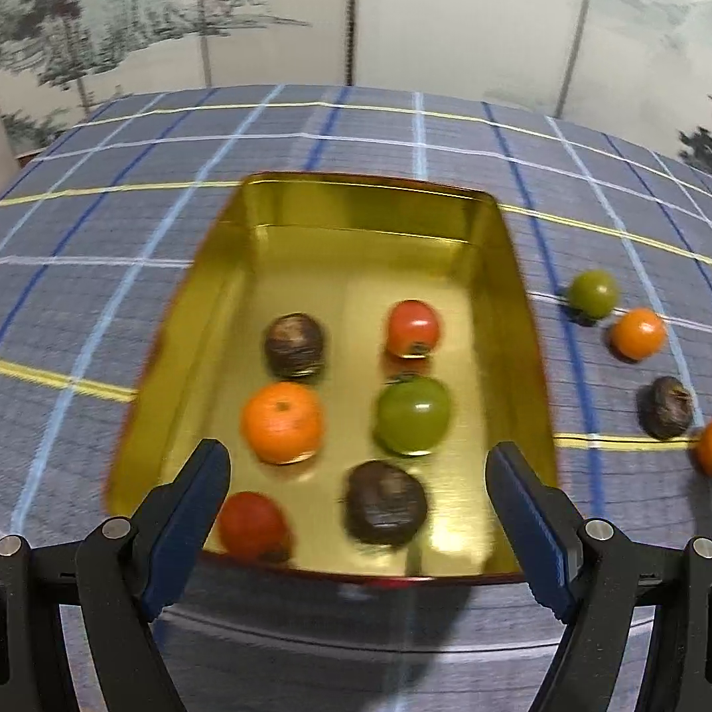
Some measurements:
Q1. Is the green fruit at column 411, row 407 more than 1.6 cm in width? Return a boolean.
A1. True

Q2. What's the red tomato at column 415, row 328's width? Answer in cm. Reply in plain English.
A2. Somewhere near 2.8 cm.

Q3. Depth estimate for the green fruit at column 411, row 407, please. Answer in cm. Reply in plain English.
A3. Somewhere near 17.5 cm.

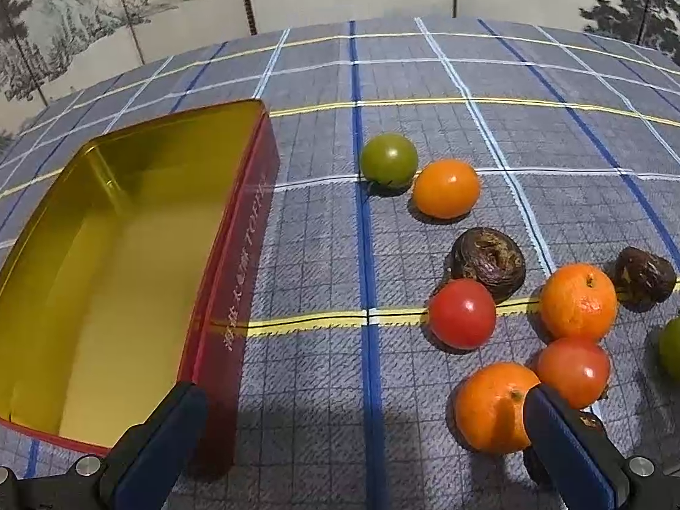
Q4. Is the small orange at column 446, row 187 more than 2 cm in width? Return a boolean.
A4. True

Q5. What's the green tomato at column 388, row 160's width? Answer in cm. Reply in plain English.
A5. Somewhere near 3.5 cm.

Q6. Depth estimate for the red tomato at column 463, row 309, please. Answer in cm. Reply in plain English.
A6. Somewhere near 15.4 cm.

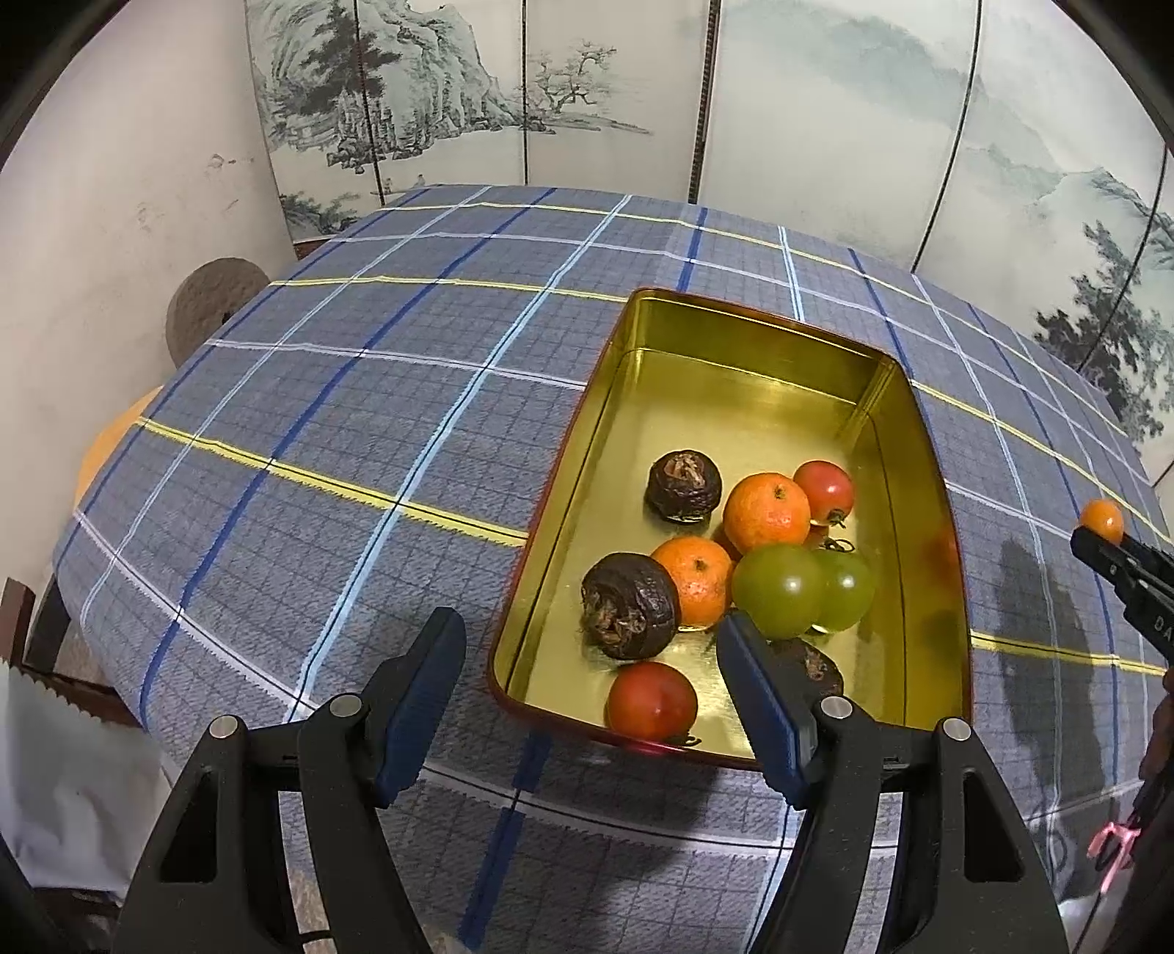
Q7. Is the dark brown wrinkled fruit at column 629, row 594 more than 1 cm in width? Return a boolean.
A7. True

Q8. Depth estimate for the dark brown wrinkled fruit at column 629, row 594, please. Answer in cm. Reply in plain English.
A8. Somewhere near 14.7 cm.

